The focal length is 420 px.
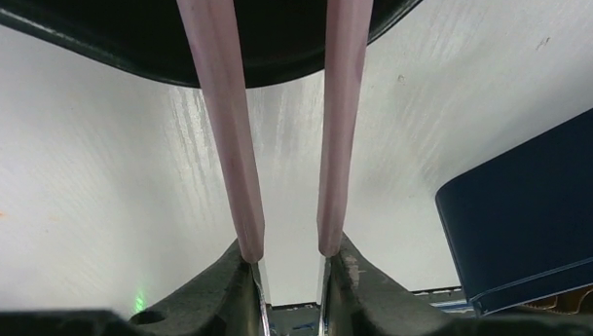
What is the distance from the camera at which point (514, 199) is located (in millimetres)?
172

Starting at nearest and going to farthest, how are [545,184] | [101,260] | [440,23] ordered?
[440,23] < [545,184] < [101,260]

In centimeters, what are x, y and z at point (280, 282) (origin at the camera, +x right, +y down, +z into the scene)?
(-1.1, 8.2, 30.0)

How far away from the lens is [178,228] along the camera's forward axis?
0.669 ft

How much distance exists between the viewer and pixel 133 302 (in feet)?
0.970

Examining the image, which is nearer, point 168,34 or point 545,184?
point 168,34

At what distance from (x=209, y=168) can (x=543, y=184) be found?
13.1cm

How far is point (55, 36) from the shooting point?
74mm

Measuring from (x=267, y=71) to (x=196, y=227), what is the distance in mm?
132

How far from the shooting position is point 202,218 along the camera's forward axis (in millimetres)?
198

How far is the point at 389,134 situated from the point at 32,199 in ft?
0.466

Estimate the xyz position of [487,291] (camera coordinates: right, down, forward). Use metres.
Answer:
(0.078, 0.050, 0.169)

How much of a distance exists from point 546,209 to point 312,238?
11.7cm

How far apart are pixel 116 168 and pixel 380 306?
11.5cm

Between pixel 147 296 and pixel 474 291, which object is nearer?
pixel 474 291

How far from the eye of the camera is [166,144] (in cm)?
14.6

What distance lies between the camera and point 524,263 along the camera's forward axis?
16.1 cm

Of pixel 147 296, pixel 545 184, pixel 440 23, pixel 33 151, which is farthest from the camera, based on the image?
pixel 147 296

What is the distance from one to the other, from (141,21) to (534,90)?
5.13 inches

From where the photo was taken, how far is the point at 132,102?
0.127 metres

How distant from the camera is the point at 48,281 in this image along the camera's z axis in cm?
24.3

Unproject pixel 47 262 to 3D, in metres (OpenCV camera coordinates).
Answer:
(-0.131, 0.050, 0.219)
